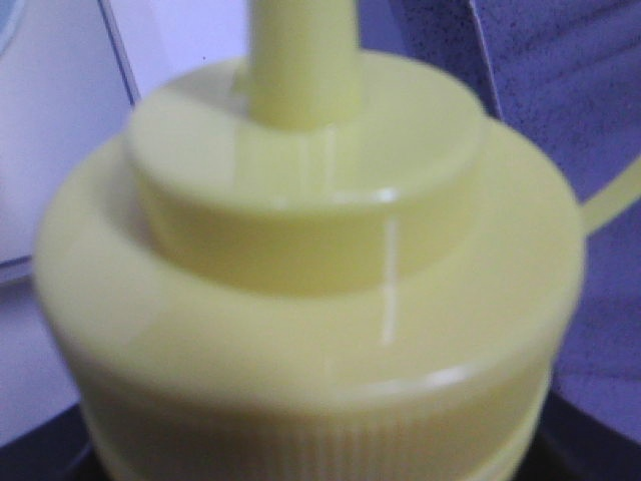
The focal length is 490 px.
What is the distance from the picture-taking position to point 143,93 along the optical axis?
22.8cm

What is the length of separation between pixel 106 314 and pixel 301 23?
0.043 metres

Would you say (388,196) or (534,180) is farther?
(534,180)

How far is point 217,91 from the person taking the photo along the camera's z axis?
0.253 feet

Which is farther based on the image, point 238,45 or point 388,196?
point 238,45

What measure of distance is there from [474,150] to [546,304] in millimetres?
24

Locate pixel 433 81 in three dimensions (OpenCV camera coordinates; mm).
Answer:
(20, -26, 87)

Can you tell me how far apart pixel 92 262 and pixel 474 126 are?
6.0 cm

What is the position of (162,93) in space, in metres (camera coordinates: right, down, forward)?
(-0.024, -0.021, 0.078)

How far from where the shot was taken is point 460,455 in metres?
0.064

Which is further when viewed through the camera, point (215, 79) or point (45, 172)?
point (45, 172)

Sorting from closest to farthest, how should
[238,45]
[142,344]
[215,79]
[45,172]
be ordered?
1. [142,344]
2. [215,79]
3. [45,172]
4. [238,45]

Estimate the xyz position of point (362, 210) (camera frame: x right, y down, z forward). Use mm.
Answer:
(6, -2, 63)

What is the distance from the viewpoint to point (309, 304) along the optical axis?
6.4 cm

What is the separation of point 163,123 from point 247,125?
1.3 cm

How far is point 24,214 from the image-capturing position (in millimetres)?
153

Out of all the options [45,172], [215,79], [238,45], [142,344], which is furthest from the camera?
[238,45]

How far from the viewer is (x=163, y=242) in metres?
0.067

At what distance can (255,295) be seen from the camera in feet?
0.208

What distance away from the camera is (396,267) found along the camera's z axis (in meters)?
0.067

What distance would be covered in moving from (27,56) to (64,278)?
0.131m

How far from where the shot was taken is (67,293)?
0.064m
